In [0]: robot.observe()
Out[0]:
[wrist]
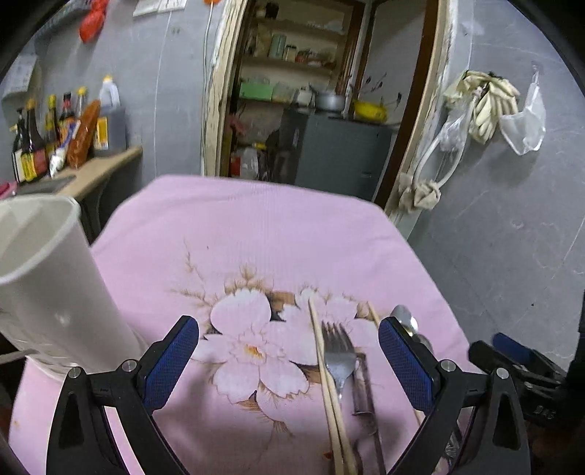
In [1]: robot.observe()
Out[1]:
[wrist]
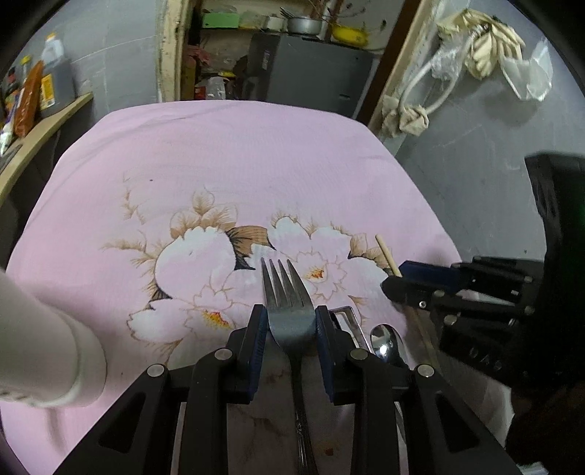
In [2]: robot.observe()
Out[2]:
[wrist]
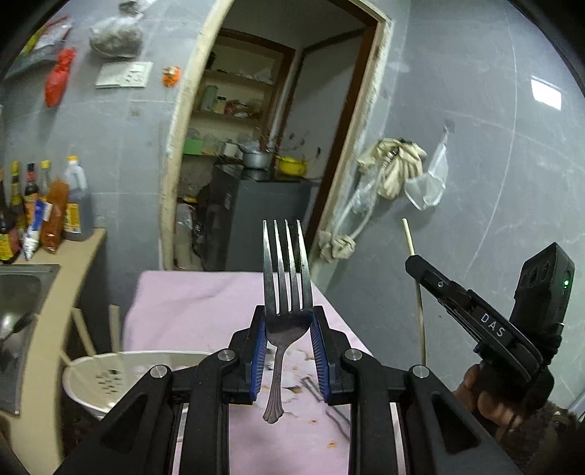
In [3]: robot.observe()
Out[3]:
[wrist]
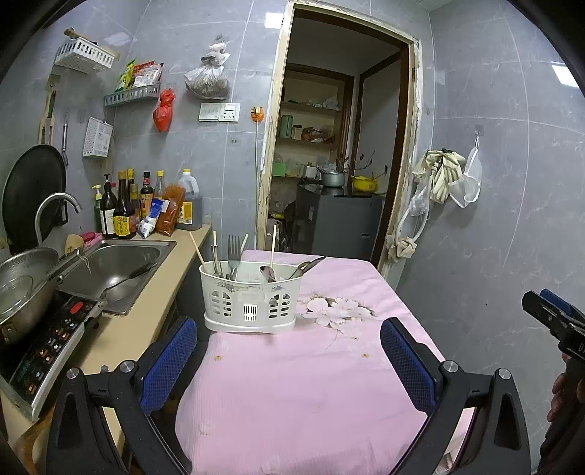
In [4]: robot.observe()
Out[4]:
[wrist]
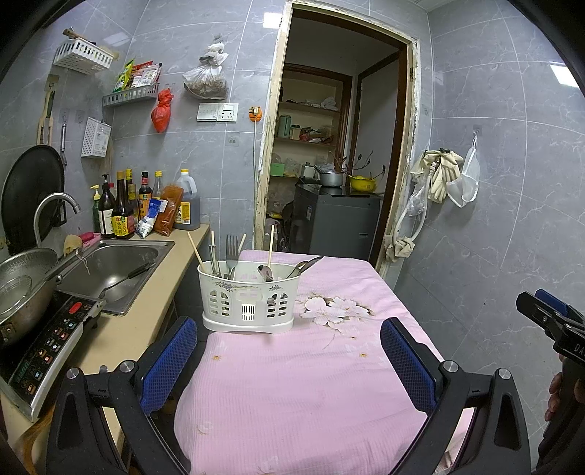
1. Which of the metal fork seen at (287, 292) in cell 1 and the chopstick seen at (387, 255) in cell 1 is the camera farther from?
the chopstick
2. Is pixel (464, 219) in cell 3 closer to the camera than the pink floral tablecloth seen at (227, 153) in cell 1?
nope
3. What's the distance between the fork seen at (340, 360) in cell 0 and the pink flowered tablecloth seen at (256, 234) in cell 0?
~17.6 cm
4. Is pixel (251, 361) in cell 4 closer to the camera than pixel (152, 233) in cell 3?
yep
